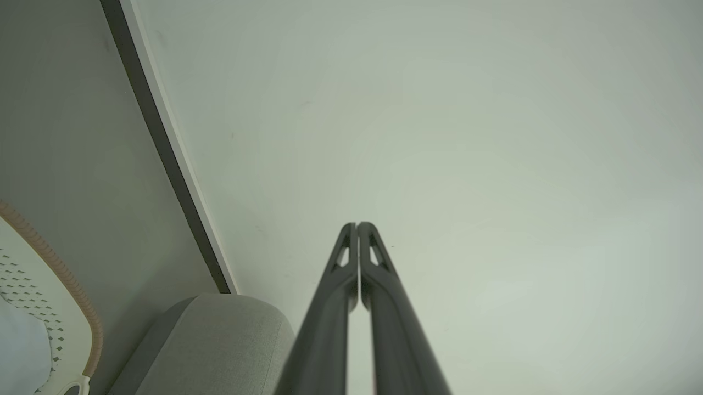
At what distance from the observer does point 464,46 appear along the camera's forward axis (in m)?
0.508

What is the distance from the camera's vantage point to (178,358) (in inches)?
20.41

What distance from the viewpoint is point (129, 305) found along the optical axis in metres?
0.580

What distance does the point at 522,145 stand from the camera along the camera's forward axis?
0.613 meters

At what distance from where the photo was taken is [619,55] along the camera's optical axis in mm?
496

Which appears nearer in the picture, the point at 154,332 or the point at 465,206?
the point at 154,332

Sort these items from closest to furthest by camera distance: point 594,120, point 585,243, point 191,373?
point 191,373 → point 594,120 → point 585,243

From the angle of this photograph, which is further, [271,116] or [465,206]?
[465,206]

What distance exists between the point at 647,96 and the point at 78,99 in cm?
111.1

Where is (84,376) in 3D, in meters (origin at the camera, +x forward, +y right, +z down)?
(0.332, -0.353, 0.220)

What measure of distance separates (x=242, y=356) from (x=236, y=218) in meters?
0.379

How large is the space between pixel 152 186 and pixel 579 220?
111.3 cm

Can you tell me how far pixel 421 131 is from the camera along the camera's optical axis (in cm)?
60.8

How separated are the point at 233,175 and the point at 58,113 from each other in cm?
33.4

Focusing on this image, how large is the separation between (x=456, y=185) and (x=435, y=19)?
36.6 centimetres

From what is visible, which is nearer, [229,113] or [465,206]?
[229,113]

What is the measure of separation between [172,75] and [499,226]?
0.882 m

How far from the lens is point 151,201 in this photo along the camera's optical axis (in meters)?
0.642

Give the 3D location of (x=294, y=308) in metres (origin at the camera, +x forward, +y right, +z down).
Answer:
(1.013, -0.220, 0.371)

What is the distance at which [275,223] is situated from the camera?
2.550 feet

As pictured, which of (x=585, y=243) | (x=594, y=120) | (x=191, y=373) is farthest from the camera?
(x=585, y=243)

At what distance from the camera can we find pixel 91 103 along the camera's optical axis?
48.0cm

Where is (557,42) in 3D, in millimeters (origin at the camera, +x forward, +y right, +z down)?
(493, 389, -318)
